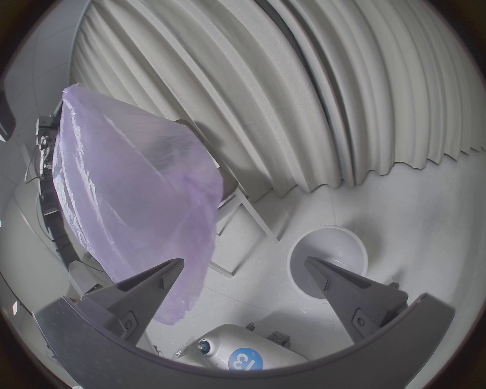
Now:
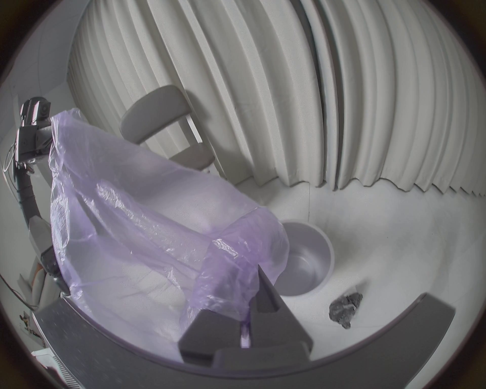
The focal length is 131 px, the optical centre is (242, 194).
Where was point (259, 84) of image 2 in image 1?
[261, 103]
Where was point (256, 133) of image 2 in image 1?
[268, 148]
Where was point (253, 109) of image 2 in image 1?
[261, 127]
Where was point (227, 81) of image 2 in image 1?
[231, 106]
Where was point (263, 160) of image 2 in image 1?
[280, 172]
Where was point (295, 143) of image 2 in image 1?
[307, 150]
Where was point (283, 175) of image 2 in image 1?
[301, 182]
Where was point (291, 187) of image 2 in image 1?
[312, 193]
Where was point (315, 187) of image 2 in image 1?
[335, 188]
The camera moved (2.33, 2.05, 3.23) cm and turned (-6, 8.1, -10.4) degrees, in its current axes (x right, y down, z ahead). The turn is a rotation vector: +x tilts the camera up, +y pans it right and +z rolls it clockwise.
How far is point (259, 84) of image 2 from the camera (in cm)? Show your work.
In image 1: (261, 103)
Lens distortion: too large to triangulate
Depth: about 50.5 cm
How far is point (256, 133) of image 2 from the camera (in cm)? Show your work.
In image 1: (268, 148)
Lens distortion: small
Corrected for the turn = (268, 148) rotated by (6, -8.1, 10.4) degrees = (259, 137)
Parallax in y = 137 - 133 = 4 px, too small to triangulate
Depth: about 68.9 cm
